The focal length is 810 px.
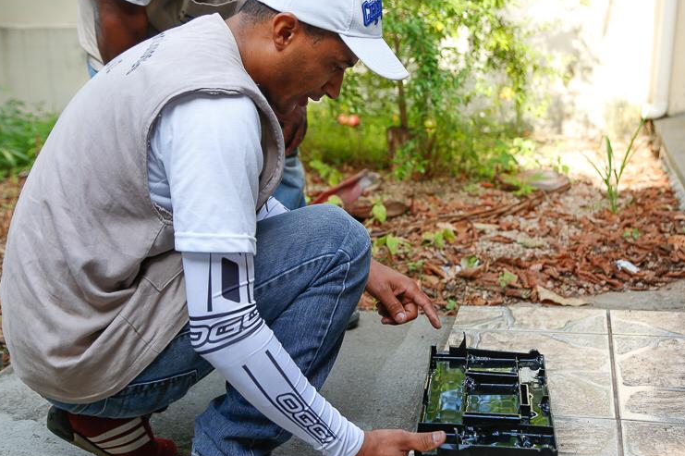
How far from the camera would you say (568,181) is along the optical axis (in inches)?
199

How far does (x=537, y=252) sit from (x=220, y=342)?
2.67 meters

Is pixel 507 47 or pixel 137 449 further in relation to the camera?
pixel 507 47

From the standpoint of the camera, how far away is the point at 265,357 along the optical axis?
5.44ft

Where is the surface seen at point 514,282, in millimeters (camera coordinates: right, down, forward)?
(776, 246, 3637)

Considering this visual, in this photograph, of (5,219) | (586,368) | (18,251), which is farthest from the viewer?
(5,219)

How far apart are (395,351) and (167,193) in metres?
1.50

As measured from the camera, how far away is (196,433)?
1.95 meters

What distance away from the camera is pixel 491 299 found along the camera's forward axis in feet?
11.6

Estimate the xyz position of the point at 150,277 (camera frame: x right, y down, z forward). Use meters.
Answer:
(-0.43, 0.11, 1.80)

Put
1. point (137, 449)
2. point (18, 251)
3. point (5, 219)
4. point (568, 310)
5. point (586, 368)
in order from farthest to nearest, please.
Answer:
point (5, 219), point (568, 310), point (586, 368), point (137, 449), point (18, 251)

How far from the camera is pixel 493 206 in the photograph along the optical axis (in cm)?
466

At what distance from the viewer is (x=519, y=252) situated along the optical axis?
4.01 metres

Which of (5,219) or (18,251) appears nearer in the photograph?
(18,251)

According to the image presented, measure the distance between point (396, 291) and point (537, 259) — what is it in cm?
176

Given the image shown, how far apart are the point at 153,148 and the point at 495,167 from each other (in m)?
3.86

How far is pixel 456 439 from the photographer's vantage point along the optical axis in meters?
1.83

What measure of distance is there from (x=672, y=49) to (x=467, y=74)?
184 cm

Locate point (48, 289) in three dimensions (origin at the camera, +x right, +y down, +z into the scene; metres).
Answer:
(-0.65, 0.14, 1.79)

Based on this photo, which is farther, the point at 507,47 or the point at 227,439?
the point at 507,47

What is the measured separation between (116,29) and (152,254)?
4.11 feet

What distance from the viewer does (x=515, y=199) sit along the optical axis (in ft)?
15.8

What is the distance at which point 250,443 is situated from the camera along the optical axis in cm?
188
